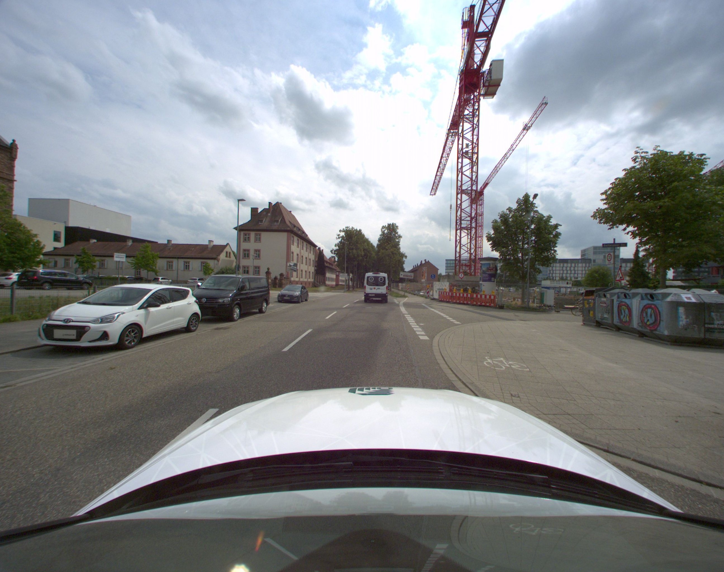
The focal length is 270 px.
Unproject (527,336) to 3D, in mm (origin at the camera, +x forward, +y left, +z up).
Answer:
(8458, -5007, -1602)

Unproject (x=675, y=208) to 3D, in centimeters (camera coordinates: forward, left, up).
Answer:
(1096, -1247, 302)

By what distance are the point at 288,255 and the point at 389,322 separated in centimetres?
4679

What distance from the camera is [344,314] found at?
13.8 m

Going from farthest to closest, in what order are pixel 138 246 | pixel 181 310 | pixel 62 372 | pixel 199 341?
1. pixel 138 246
2. pixel 181 310
3. pixel 199 341
4. pixel 62 372

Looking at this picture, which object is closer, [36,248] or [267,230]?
[36,248]

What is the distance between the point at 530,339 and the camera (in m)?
7.88

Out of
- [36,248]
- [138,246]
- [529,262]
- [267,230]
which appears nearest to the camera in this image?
[529,262]

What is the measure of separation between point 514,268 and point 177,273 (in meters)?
60.2

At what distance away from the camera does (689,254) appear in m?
10.5

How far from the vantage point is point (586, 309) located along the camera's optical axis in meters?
12.9

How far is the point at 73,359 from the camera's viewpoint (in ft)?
17.9

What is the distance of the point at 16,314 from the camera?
28.3 ft

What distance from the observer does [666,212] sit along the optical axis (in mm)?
11171

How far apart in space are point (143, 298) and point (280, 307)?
9322 millimetres

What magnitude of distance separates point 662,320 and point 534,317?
25.5 ft

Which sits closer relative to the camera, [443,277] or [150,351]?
[150,351]

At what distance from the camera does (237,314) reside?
11.5 metres

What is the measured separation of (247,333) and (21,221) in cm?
902

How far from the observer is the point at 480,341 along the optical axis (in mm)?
7305

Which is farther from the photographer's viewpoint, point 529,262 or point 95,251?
point 95,251

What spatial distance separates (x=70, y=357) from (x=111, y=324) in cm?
85

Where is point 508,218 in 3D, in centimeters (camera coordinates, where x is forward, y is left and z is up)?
(2197, -1145, 528)
